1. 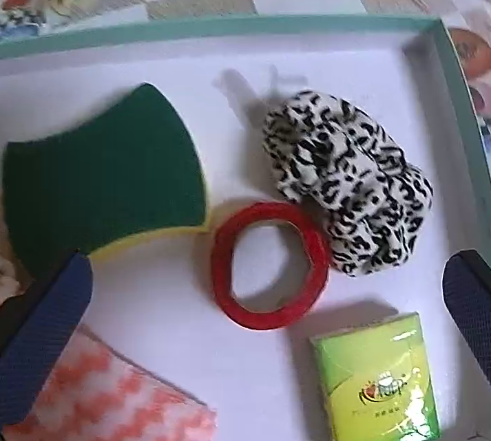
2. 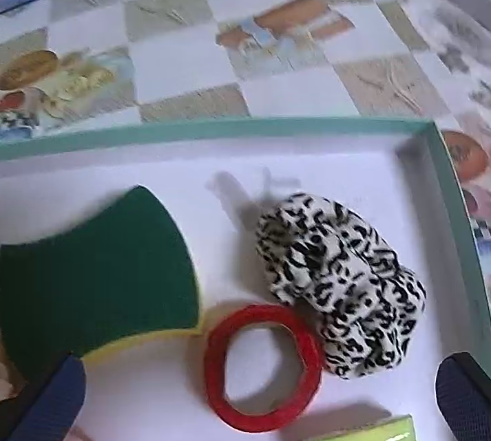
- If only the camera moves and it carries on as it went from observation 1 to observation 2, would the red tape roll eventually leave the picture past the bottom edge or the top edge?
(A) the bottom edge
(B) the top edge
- (A) the bottom edge
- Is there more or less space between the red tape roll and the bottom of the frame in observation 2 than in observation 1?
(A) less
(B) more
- (A) less
